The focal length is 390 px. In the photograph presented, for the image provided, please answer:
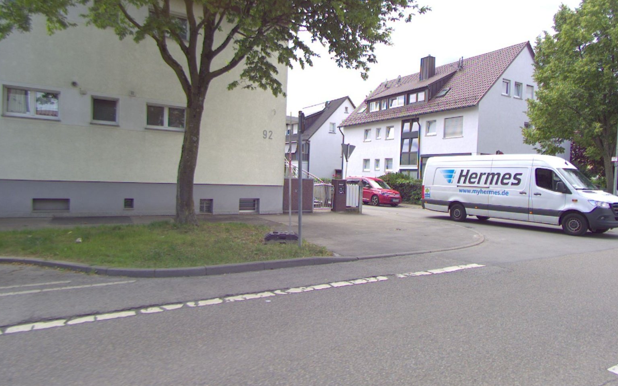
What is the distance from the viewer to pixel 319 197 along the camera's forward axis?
63.9 ft

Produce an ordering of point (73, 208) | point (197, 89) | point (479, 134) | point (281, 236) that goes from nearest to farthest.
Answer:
point (281, 236), point (197, 89), point (73, 208), point (479, 134)

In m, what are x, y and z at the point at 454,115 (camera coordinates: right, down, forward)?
(10.62, -5.43, 28.46)

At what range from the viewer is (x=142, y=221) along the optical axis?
10.1m

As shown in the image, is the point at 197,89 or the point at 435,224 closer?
the point at 197,89

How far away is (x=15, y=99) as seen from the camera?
11.1 m

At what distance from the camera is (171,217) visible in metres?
11.7

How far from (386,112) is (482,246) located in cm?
2636

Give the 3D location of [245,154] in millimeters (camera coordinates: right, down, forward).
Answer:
(-2260, -1310, 14112)

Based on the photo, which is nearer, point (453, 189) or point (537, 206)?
point (537, 206)

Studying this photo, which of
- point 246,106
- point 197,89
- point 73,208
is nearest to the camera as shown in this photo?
point 197,89

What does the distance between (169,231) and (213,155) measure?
513 centimetres

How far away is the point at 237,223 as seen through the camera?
34.9 feet

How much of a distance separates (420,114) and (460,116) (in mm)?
3927

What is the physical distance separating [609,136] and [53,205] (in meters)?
24.6

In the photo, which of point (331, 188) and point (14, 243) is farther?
point (331, 188)

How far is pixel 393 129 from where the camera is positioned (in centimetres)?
3407

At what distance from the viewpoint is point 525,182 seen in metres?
13.5

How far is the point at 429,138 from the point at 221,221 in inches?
929

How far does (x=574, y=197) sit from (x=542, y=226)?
72.5 inches

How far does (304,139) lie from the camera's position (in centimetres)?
4788

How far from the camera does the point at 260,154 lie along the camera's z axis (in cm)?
1441

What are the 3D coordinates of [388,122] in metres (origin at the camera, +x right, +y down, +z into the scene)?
(7.07, -6.06, 34.71)
